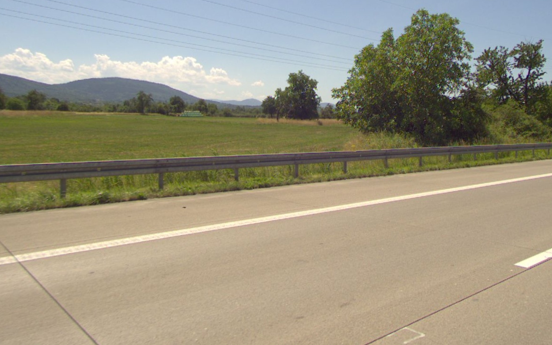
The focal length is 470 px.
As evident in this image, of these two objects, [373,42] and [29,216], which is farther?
[373,42]

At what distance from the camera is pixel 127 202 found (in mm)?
9110

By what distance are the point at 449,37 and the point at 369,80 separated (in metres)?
6.62

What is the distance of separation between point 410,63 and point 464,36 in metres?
5.05

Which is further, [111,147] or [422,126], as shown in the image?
[111,147]

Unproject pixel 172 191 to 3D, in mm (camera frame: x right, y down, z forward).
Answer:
(-2157, 377, 10067)

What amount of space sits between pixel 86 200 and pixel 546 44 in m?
52.1

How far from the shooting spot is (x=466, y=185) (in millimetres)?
11551

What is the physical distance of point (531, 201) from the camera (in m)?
9.15

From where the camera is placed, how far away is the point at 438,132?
29.9 metres

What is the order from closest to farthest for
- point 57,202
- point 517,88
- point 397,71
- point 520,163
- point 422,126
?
point 57,202 < point 520,163 < point 422,126 < point 397,71 < point 517,88

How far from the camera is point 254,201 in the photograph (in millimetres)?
9210

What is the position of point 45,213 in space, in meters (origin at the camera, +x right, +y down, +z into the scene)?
(-3.78, 0.64, 7.96)

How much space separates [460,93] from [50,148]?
30.2m

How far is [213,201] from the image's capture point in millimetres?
9275

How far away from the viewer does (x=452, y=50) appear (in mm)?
33678

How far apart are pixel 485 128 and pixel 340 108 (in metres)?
12.0

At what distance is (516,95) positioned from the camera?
49641 mm

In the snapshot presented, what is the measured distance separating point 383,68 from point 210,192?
89.5ft

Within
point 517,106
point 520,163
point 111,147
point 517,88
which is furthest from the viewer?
point 517,106

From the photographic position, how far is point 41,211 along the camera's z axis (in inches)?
321

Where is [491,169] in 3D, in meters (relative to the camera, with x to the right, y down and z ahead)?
(7.45, -0.10, 15.95)

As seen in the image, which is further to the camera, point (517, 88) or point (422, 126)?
point (517, 88)
